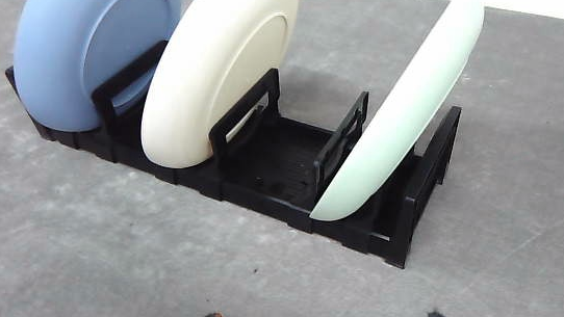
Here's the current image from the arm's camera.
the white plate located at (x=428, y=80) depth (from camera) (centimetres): 25.6
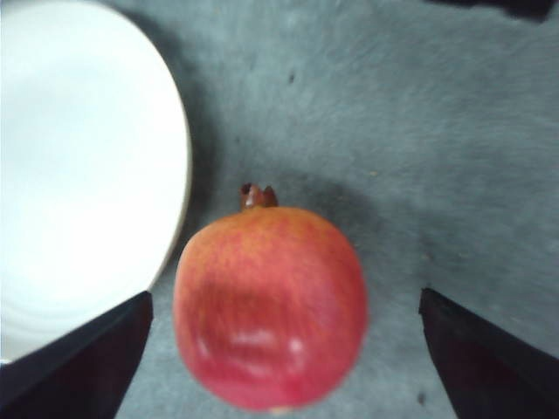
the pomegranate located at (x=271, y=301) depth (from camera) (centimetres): 12.6
